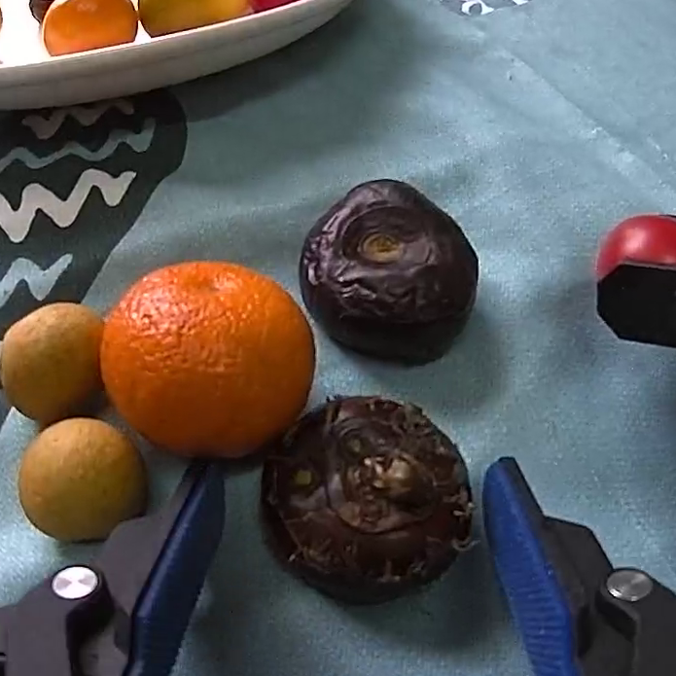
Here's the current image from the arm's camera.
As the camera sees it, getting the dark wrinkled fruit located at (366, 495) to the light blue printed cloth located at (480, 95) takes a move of 46 mm to the right, 117 mm up and 106 mm forward.
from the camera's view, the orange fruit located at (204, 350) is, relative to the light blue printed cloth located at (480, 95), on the left.
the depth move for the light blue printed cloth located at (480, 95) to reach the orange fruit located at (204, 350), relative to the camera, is closer
